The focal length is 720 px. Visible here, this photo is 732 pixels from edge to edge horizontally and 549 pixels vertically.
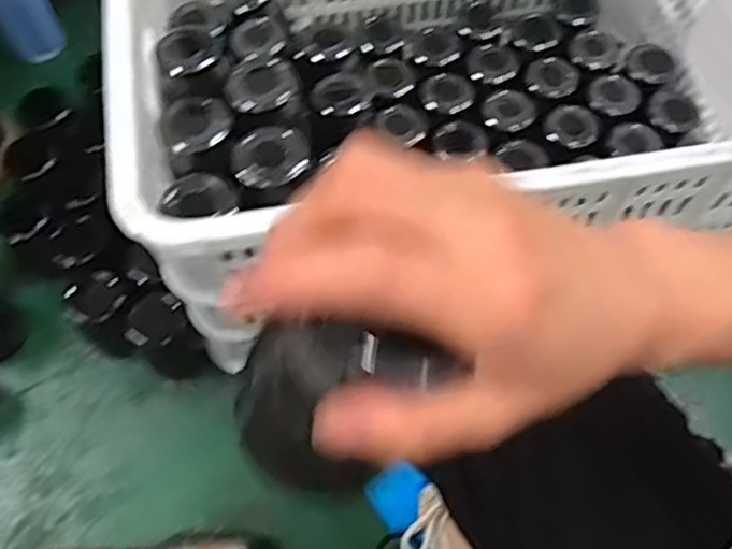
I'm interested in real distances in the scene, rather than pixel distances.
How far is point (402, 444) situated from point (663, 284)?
107 millimetres

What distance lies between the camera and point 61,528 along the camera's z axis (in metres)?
0.72

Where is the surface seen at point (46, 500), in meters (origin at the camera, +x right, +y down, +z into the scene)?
(-0.315, 0.221, 0.731)

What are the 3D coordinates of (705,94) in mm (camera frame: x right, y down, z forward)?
(388, -207, 810)

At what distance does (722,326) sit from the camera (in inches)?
9.96

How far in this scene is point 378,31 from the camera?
2.888 feet

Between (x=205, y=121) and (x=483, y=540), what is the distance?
0.37 metres

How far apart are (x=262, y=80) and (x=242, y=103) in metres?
0.03

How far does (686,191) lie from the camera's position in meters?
0.58

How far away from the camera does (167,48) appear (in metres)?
0.62

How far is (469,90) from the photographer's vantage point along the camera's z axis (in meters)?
0.84

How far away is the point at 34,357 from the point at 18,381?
0.03 m

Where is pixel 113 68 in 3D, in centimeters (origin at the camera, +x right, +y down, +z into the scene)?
(-19.3, -15.9, 54.7)

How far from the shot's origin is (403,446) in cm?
20.1

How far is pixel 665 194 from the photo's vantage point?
1.900ft

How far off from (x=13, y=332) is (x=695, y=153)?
702 millimetres

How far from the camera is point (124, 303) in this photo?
0.74 m
